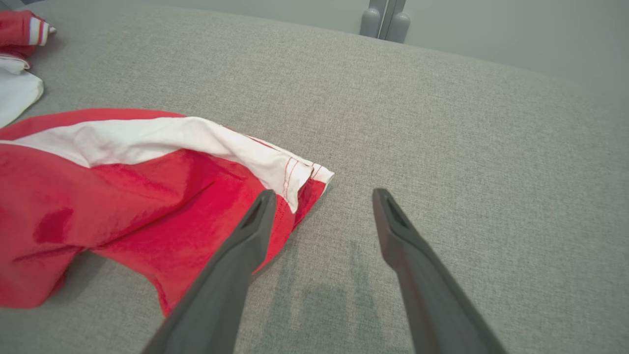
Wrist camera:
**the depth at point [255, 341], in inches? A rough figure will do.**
7 in

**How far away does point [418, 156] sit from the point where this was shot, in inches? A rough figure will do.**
9 in

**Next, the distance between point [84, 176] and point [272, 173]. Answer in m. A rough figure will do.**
0.14 m

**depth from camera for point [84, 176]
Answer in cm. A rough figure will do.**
17 cm

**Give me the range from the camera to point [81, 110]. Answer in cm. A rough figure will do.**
18 cm

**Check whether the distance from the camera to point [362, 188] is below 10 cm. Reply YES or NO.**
NO

